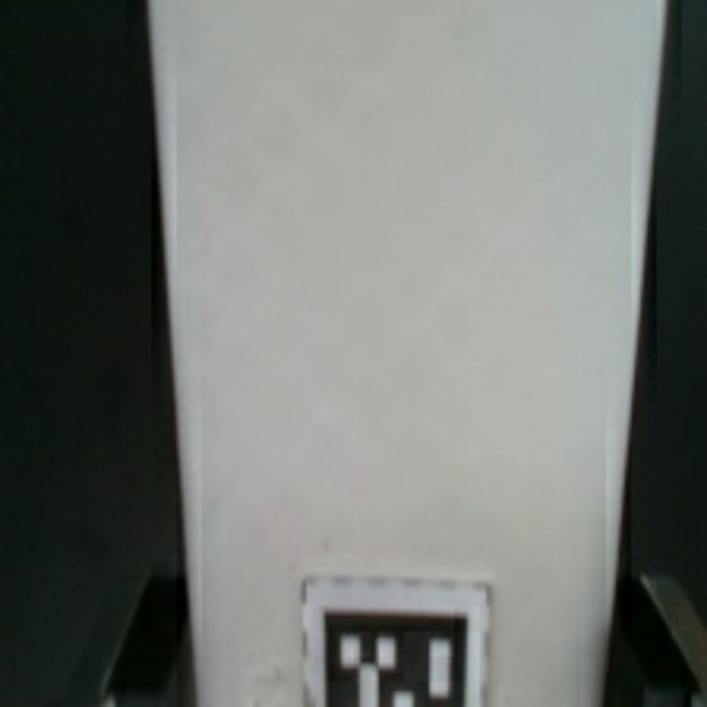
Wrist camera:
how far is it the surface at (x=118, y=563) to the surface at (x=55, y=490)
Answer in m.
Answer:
0.034 m
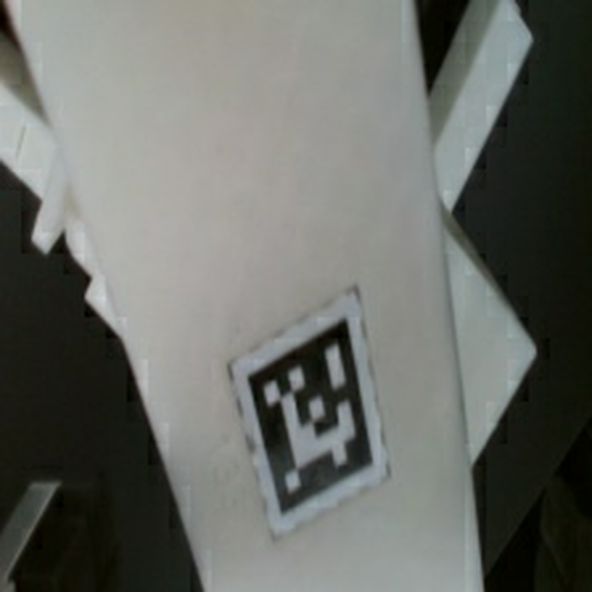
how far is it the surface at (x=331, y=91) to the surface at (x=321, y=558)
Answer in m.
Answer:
0.055 m
